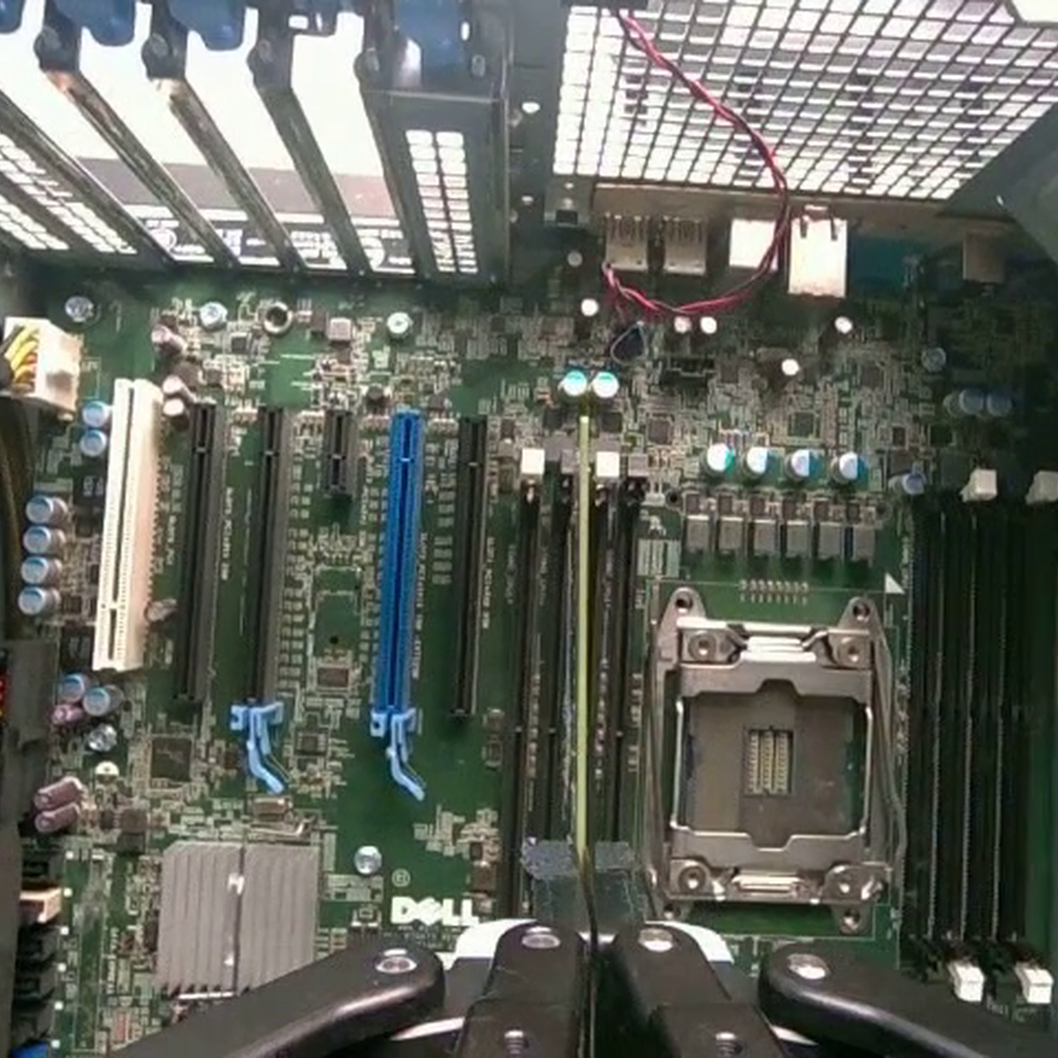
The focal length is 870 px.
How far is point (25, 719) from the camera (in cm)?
24.6
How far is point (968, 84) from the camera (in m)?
0.187
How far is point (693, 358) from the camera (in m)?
0.265
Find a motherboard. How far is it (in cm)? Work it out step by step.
Position in the image: (424, 585)
Edges: (62, 669), (913, 642)
Size in the image = sqrt((913 - 62)^2 + (669 - 642)^2) = 851 px
True size ≈ 26.3 cm
Distance from the camera = focal length * true size / size in the image = 870 * 26.3 / 851 = 26.9 cm
